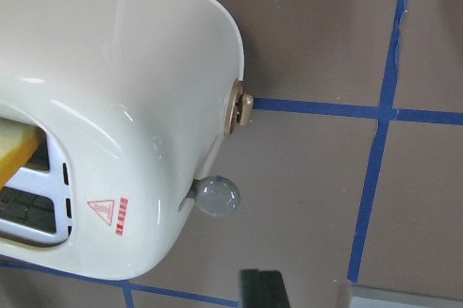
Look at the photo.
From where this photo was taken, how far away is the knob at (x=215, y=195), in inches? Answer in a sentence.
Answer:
From the lens, the knob at (x=215, y=195) is about 8.7 in away.
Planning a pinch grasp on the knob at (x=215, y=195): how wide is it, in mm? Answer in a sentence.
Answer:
The span of the knob at (x=215, y=195) from edge to edge is 23 mm.
